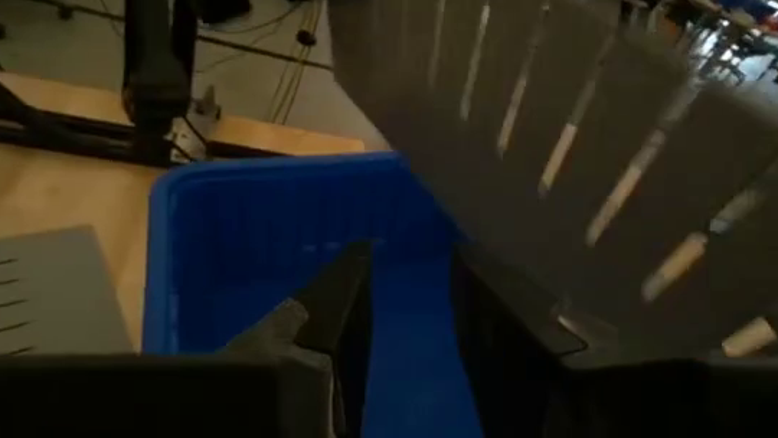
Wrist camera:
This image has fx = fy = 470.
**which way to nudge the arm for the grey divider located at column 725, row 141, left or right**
right

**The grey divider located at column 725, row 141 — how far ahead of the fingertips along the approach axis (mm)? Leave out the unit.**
54

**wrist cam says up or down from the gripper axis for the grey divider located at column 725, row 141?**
up

